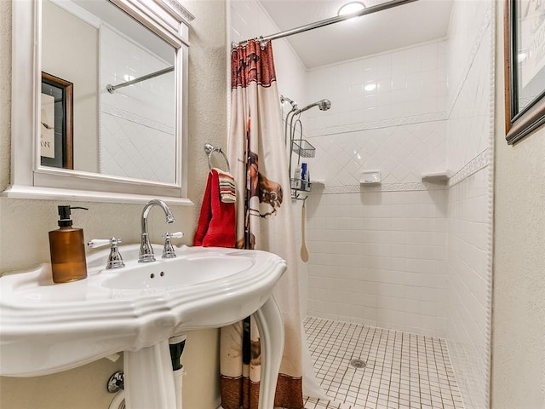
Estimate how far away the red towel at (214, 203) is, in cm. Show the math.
Endpoints: (216, 168), (213, 247)
Real size: about 34.6 cm
Apparent size = sqrt((216 - 213)^2 + (247 - 168)^2) = 79 px
Focal length: about 280 px
Depth = focal length * real size / apparent size = 280 * 34.6 / 79 = 122.6 cm
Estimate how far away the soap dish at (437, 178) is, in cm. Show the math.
Endpoints: (421, 179), (449, 177)
Real size: about 20.6 cm
Apparent size = sqrt((449 - 421)^2 + (179 - 177)^2) = 28 px
Depth = focal length * real size / apparent size = 280 * 20.6 / 28 = 206.0 cm
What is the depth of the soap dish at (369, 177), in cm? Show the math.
Endpoints: (359, 177), (381, 177)
Real size: about 17.9 cm
Apparent size = 381 - 359 = 22 px
Depth = focal length * real size / apparent size = 280 * 17.9 / 22 = 227.8 cm
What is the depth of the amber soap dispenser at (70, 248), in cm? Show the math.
Endpoints: (68, 205), (67, 282)
Real size: about 18.2 cm
Apparent size = sqrt((68 - 67)^2 + (282 - 205)^2) = 77 px
Depth = focal length * real size / apparent size = 280 * 18.2 / 77 = 66.2 cm
